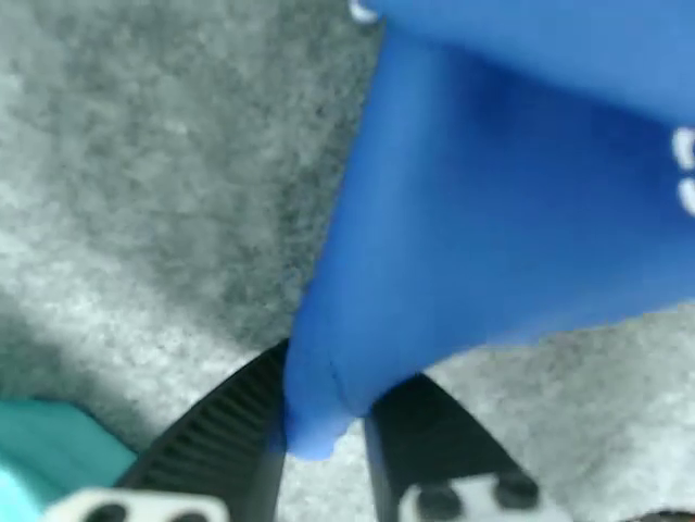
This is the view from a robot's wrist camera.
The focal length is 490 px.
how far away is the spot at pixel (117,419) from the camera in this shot From where the picture was taken, the spot at pixel (117,419) is about 5.0 in away.
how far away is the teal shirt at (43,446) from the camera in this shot From where the picture was taken, the teal shirt at (43,446) is about 4.0 in away.
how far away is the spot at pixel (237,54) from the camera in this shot From where the picture was taken, the spot at pixel (237,54) is about 3.4 in away.
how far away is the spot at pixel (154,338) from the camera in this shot From where the picture was taken, the spot at pixel (154,338) is about 4.5 in away.
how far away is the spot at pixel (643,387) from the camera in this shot From where the picture was taken, the spot at pixel (643,387) is about 5.8 in away.
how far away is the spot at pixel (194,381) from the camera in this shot From where the picture was taken, the spot at pixel (194,381) is about 4.9 in away.
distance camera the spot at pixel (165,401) Relative to the camera, the spot at pixel (165,401) sits at a depth of 5.0 in.
